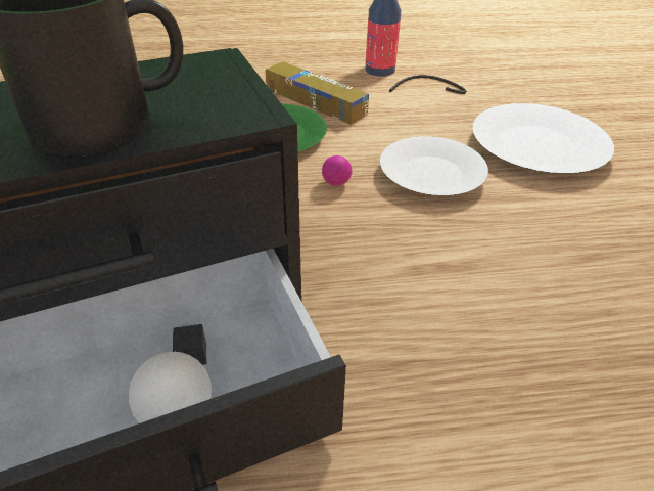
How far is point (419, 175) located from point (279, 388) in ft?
1.551

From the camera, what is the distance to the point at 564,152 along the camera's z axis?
0.830 meters

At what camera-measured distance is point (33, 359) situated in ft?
1.636

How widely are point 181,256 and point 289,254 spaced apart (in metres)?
0.107

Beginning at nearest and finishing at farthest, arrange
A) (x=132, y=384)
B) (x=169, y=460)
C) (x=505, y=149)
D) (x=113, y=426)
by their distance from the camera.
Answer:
(x=169, y=460), (x=132, y=384), (x=113, y=426), (x=505, y=149)

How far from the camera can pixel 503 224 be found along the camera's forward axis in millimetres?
702

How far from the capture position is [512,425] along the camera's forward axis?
485 millimetres

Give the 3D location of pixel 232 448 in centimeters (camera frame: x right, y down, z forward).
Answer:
(-7.2, 15.5, 41.0)

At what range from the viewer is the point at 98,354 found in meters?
0.519

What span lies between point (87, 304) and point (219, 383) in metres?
0.139

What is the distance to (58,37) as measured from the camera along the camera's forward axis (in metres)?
0.333

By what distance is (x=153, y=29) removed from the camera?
1.213m

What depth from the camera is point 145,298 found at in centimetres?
50.7

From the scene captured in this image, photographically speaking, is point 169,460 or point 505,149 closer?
point 169,460

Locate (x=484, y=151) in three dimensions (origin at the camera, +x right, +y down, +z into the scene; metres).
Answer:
(0.247, -0.146, 0.837)

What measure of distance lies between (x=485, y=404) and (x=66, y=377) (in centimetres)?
39.2

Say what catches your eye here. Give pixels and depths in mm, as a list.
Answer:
- mug (77,69): 348 mm
- ball (168,386): 420 mm
- plate (433,166): 797 mm
- block (190,342): 498 mm
